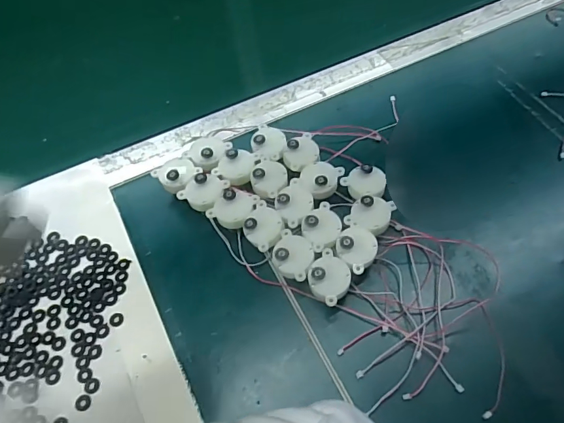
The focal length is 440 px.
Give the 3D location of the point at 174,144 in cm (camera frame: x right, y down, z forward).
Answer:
(-10.5, -6.6, 43.8)

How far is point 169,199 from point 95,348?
0.13 metres

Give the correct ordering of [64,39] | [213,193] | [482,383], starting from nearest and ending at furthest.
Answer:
[482,383]
[213,193]
[64,39]

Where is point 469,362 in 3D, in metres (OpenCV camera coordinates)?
(0.136, 0.109, 0.309)

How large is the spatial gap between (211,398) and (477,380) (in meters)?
0.19

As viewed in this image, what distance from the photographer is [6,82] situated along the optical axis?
1.11 m

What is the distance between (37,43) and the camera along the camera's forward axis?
3.429 feet

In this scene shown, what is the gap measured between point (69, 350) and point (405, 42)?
0.45 m

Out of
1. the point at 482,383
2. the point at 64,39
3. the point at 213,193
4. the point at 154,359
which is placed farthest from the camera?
the point at 64,39

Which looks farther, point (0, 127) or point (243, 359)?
point (0, 127)

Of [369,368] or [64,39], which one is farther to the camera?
[64,39]

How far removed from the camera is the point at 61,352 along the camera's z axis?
338 mm

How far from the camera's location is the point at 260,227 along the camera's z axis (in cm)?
35.1

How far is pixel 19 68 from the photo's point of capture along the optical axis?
1091 millimetres

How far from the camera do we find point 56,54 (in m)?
1.05

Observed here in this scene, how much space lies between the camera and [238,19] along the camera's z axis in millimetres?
904

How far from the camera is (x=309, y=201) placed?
362mm

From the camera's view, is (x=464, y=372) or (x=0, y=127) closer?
(x=464, y=372)

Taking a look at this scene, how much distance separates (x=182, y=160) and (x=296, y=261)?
5.58 inches

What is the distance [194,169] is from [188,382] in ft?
0.57

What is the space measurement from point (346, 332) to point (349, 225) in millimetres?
82

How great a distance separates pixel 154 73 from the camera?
109.9cm

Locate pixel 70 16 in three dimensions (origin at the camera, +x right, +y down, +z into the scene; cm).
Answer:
(-47.1, -43.9, 101.0)
